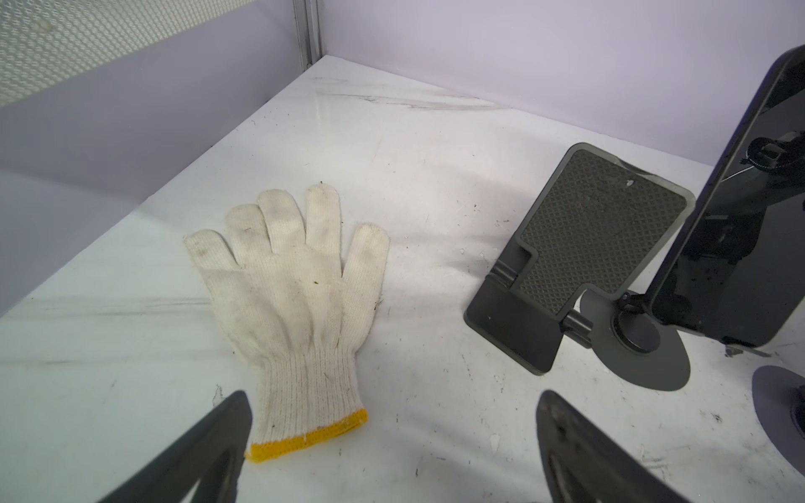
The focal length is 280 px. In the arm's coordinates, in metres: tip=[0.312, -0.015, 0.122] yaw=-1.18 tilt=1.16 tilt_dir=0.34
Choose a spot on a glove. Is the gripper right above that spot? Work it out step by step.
Glove: pixel (294, 311)
Spot straight below the gripper: (381, 448)
Gap right in the picture ≈ -0.067 m
Gap up in the picture ≈ 0.079 m
Picture right, in the arm's axes = (cos(yaw), sin(yaw)) = (cos(-1.18), sin(-1.18)) = (0.381, -0.925)
Picture up, in the arm's axes = (-sin(yaw), cos(yaw)) = (0.925, 0.381)
Move = gap right × picture right + gap up × picture up = -0.067 × (0.381, -0.925) + 0.079 × (0.925, 0.381) = (0.048, 0.092) m
New position = tip + move = (0.312, -0.015) + (0.048, 0.092) = (0.360, 0.077) m
Distance to move = √(0.048² + 0.092²) = 0.104 m
Lined up (within 0.02 m)? 0.104 ≥ 0.02, so no
